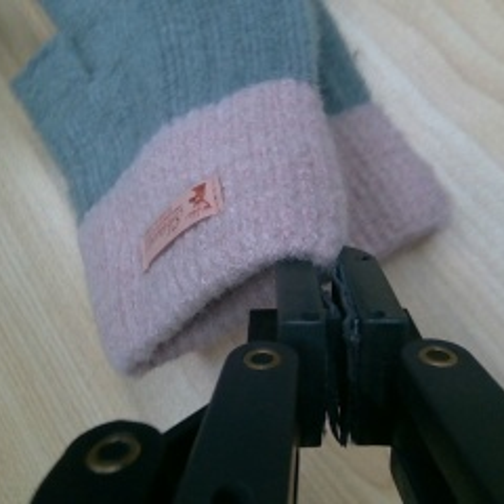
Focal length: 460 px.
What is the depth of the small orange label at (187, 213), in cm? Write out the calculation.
True size ≈ 3.1 cm
Edges: (142, 251), (221, 186)
Size in pixels = √((221 - 142)² + (251 - 186)²) = 102 px
Depth = focal length × true size / size in pixels = 460 × 3.1 / 102 = 14.0 cm
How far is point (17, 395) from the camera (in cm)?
16.2
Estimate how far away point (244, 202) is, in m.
0.12
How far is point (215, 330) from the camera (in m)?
0.13
